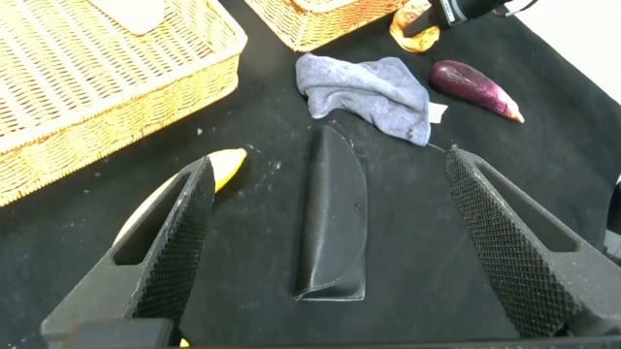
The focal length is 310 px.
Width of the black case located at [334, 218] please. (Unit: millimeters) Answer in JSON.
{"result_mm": 61}
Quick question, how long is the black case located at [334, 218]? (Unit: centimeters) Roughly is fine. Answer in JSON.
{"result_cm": 17}
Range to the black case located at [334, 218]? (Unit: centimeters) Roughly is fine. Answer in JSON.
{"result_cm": 29}
